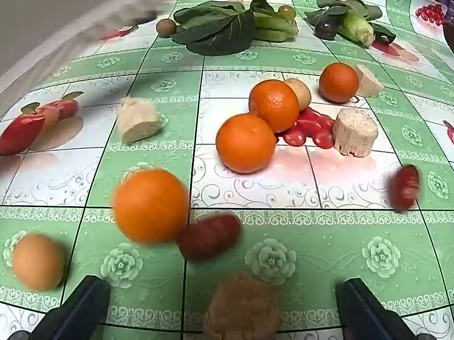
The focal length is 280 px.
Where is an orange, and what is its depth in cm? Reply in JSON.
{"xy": [150, 203], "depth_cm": 10.6}
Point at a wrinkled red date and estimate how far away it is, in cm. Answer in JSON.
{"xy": [203, 239], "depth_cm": 11.5}
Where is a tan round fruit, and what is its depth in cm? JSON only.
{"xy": [39, 258], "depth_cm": 9.8}
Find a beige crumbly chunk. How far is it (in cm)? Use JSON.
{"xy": [243, 315], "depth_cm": 9.2}
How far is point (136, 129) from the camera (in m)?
0.154
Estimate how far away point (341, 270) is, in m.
0.119
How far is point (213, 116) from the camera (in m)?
0.180
